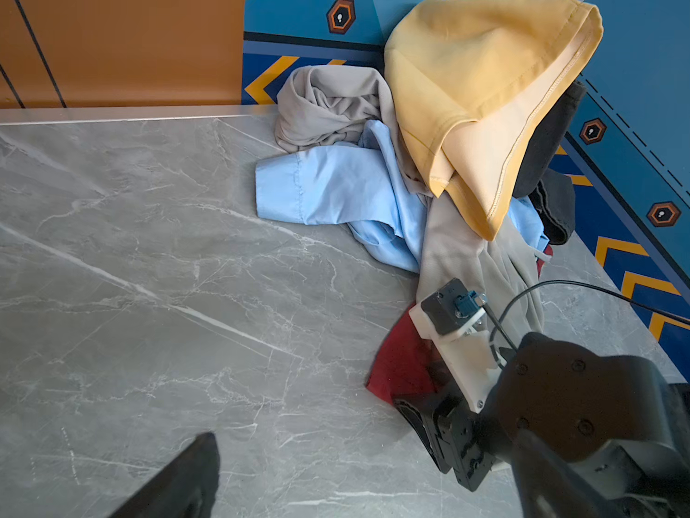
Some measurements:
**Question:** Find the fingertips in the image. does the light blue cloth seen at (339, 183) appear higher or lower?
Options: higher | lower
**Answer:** higher

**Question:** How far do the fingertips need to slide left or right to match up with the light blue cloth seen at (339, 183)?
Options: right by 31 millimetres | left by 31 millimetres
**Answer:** left by 31 millimetres

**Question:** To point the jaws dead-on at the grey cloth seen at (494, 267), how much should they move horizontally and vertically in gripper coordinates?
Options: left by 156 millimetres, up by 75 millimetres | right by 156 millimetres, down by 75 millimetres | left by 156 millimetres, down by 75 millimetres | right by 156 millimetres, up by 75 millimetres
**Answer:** right by 156 millimetres, down by 75 millimetres

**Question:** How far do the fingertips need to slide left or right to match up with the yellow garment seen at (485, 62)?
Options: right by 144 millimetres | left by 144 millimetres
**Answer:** right by 144 millimetres

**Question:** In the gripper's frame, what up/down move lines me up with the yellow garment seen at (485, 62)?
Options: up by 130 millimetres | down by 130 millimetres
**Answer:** up by 130 millimetres

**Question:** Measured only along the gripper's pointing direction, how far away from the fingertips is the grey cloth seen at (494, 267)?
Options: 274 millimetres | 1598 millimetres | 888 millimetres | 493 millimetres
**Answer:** 274 millimetres

